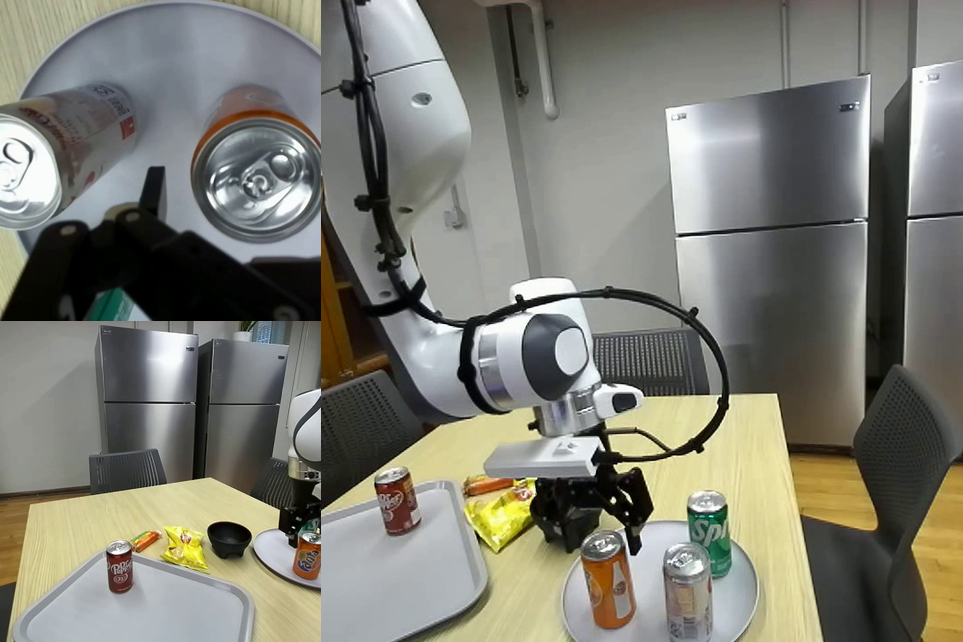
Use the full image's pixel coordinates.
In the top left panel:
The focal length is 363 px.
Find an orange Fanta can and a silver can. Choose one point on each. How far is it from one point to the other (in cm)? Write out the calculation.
Orange Fanta can: pixel (259, 182), depth ≈ 14.5 cm
Silver can: pixel (78, 137), depth ≈ 17.0 cm
Offset across the image ≈ 8.2 cm
Depth offset = 17.0 − 14.5 = 2.5 cm
Total distance = √(offset across the image² + depth offset²) = √(8.2² + 2.5²) = 8.6 cm
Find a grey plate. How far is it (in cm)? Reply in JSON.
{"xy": [171, 43], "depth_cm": 23.5}
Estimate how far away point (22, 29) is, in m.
0.251
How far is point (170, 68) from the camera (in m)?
0.241
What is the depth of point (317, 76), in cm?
22.4
